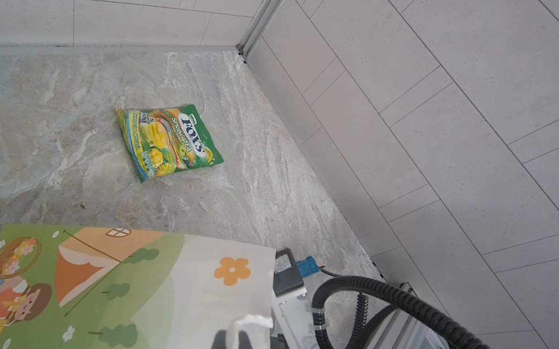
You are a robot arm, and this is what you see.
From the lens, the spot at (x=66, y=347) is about 5.4 inches away.
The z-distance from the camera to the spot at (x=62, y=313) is 5.9 inches.
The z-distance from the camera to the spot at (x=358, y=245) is 26.3 inches.
